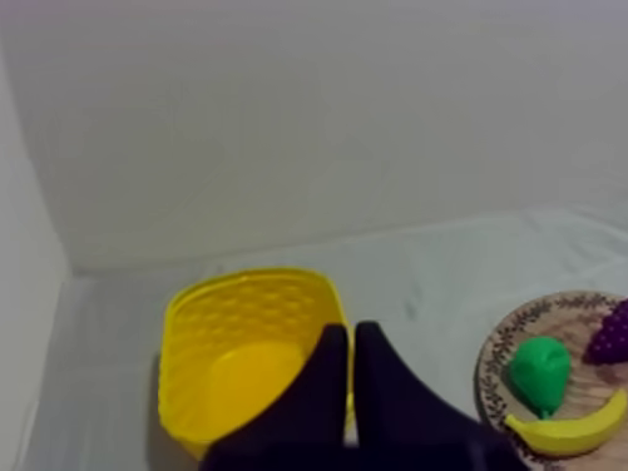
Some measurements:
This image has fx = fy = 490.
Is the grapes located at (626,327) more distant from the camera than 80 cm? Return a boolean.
false
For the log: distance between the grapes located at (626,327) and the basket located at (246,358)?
They're about 48.1 cm apart.
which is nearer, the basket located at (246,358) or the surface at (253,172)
The basket located at (246,358), it seems.
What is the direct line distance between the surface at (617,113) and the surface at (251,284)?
I get 72.4 cm.
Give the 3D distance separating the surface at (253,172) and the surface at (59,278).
My estimate is 37.0 cm.
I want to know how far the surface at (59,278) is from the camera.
The depth is 72.2 cm.
